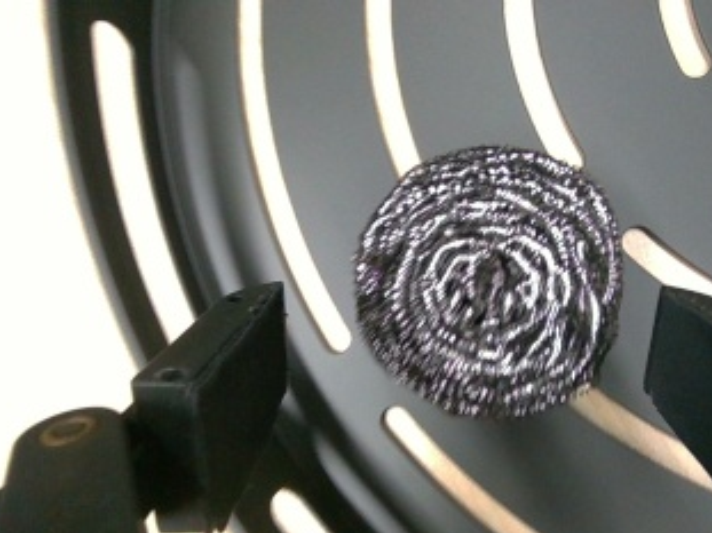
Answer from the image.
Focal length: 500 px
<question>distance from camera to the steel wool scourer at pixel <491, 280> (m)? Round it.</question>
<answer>0.10 m</answer>
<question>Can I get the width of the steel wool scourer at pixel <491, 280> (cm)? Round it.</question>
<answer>5 cm</answer>
